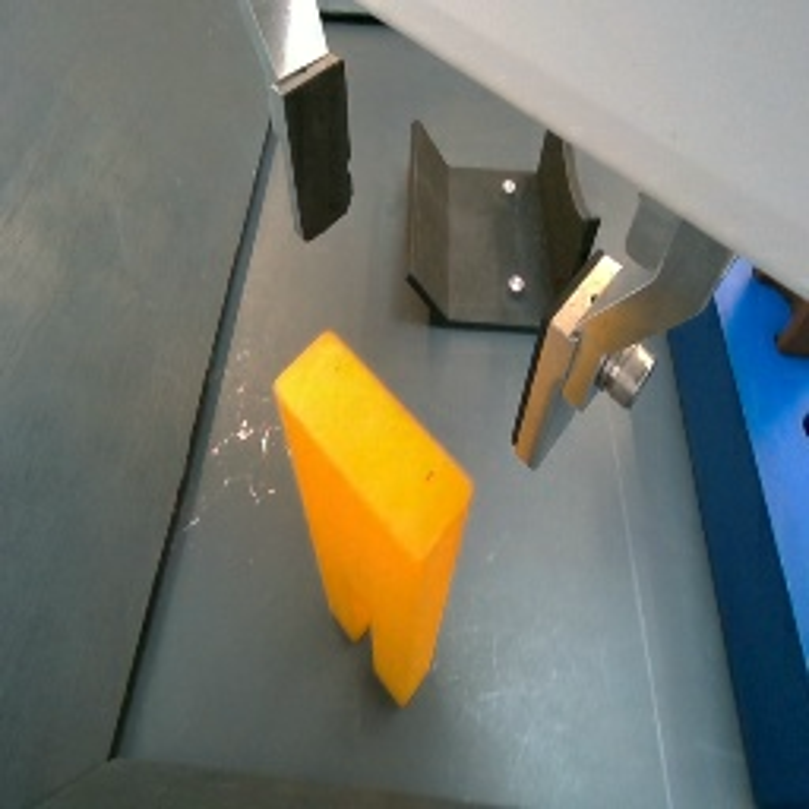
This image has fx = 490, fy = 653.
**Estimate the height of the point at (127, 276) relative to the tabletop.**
About 2.0 in

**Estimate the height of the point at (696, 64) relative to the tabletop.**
About 8.8 in

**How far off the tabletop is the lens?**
About 10.0 in

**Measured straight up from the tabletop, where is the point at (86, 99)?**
About 3.4 in

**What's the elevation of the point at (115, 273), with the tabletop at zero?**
About 2.2 in

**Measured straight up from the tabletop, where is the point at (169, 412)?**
About 0.8 in

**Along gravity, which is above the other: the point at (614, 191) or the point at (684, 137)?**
The point at (684, 137)

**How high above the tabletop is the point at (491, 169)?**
About 0.0 in

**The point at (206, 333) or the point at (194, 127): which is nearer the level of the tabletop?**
The point at (206, 333)

